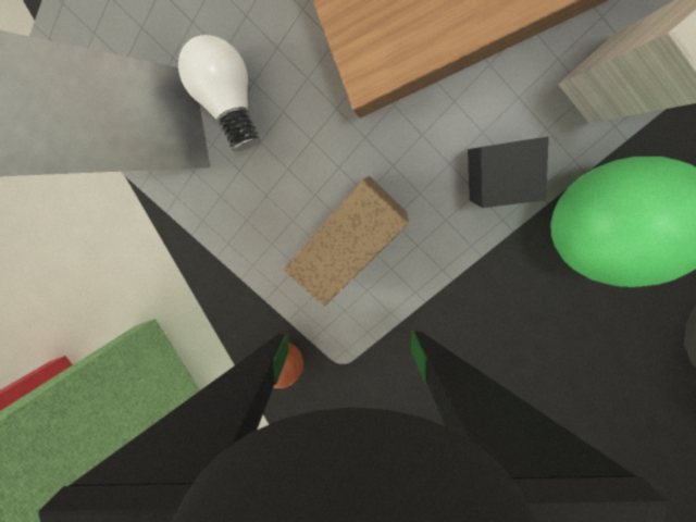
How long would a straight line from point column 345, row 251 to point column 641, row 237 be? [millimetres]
roughly 118 millimeters
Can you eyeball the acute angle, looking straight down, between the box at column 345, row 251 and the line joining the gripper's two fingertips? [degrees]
roughly 47 deg
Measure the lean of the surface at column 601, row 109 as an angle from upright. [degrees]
roughly 0 deg
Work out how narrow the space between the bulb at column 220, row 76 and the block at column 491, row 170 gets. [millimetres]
roughly 110 millimeters
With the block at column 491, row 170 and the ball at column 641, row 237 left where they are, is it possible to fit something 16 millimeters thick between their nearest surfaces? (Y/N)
N
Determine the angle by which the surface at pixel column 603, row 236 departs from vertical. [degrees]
roughly 40 deg
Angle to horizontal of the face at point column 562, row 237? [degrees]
roughly 83 deg
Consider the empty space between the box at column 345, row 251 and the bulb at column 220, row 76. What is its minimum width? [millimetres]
roughly 55 millimeters
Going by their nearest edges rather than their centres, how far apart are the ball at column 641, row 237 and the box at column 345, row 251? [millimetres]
roughly 68 millimeters
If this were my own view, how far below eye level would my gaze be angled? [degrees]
roughly 70 deg
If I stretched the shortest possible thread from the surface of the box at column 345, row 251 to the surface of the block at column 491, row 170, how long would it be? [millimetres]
roughly 35 millimeters
